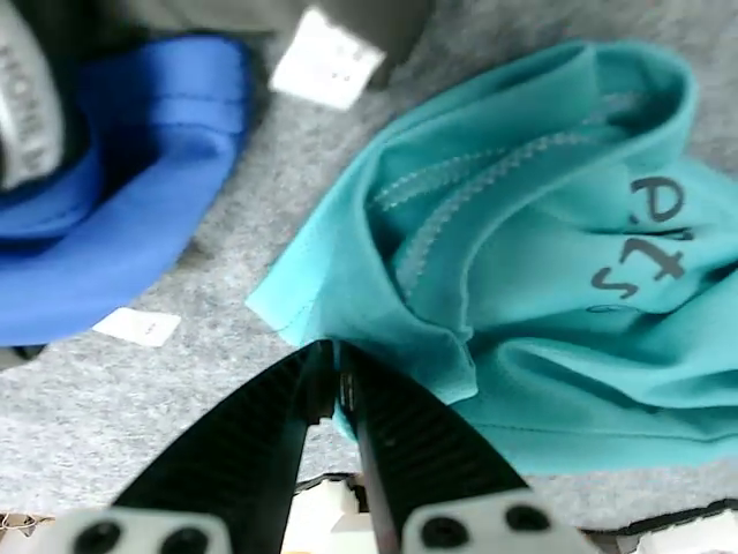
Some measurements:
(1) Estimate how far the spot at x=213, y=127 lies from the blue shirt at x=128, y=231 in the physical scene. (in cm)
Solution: 3 centimetres
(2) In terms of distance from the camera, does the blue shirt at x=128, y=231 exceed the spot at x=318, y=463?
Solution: no
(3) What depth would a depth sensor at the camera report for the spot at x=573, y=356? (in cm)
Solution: 14 centimetres
